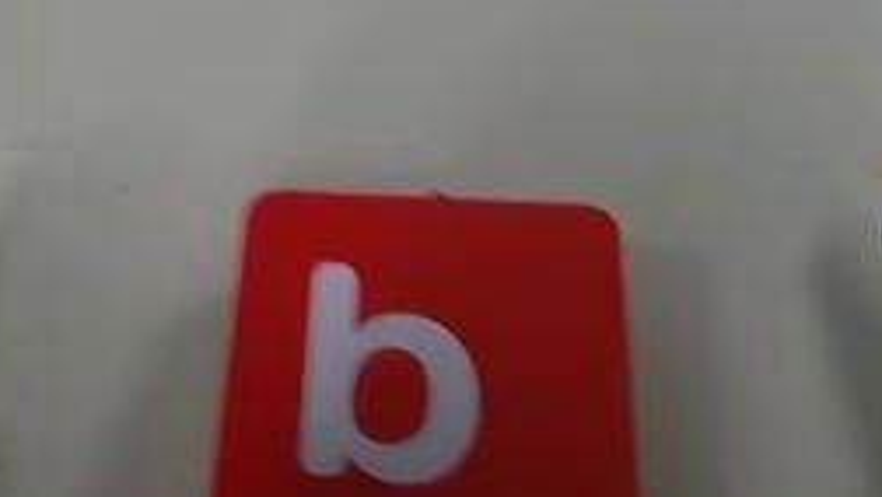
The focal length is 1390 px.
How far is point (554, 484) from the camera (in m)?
0.092
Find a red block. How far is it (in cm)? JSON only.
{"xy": [425, 418], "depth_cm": 9.5}
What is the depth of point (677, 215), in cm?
11.4
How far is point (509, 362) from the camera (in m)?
0.097
